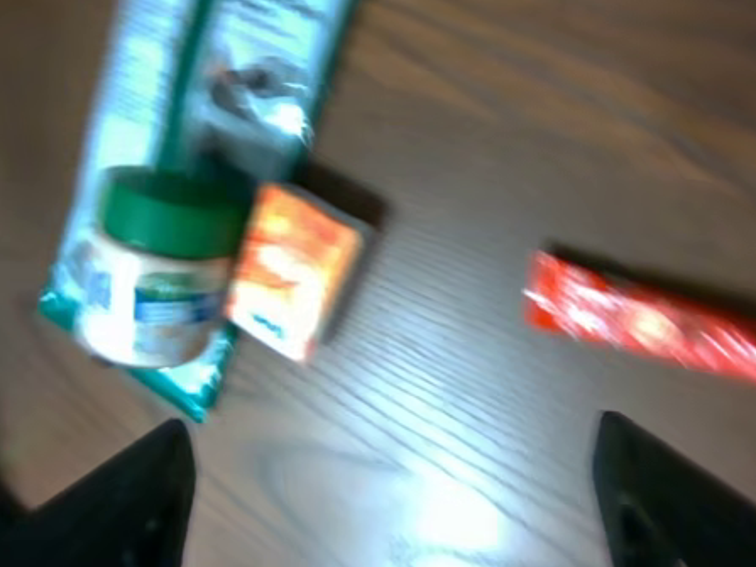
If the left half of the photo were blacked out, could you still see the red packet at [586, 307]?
yes

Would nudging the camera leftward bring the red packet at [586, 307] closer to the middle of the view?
no

